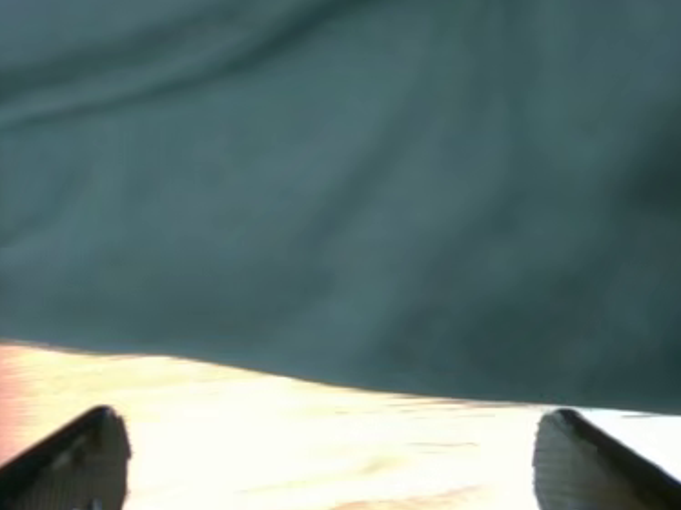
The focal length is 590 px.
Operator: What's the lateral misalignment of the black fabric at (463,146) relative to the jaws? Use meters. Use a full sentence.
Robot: The lateral move that lines the hand up with the black fabric at (463,146) is 0.035 m right.
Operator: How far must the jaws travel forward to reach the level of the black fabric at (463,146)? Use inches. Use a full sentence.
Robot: Measured along the approach axis, the fingertips are short of the black fabric at (463,146) by 3.2 in.
